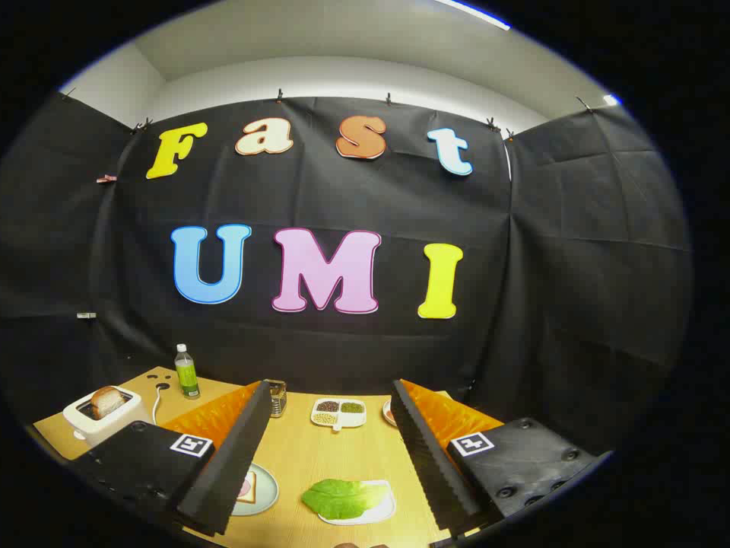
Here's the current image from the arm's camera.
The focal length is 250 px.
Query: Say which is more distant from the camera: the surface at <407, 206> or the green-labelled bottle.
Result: surface at <407, 206>
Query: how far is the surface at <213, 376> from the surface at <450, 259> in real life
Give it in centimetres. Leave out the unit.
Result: 104.5
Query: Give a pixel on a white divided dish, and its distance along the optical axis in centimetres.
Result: <339, 412>, 61.4 cm
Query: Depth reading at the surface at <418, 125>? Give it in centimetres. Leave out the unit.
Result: 90.6
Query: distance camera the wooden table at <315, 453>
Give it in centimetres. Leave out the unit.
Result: 43.0
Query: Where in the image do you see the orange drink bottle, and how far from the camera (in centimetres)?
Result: No orange drink bottle in view.
